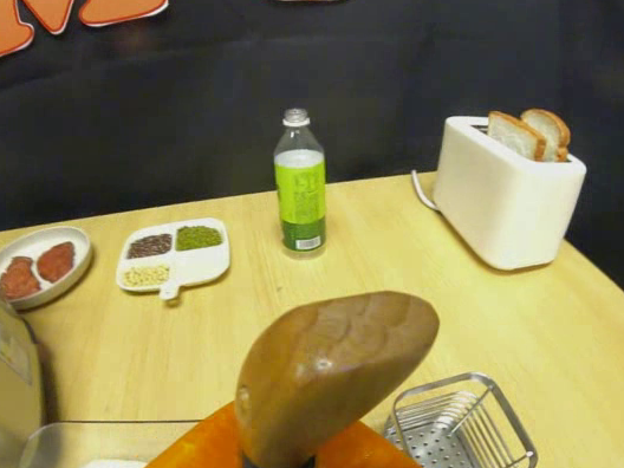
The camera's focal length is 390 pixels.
From the camera, how far is pixel (414, 130)?
686 millimetres.
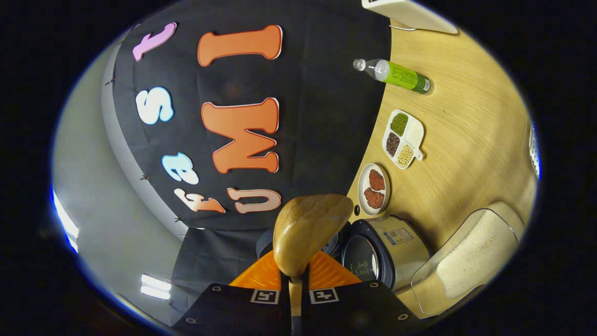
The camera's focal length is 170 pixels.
From the camera, how far is pixel (197, 147)?
606 millimetres.
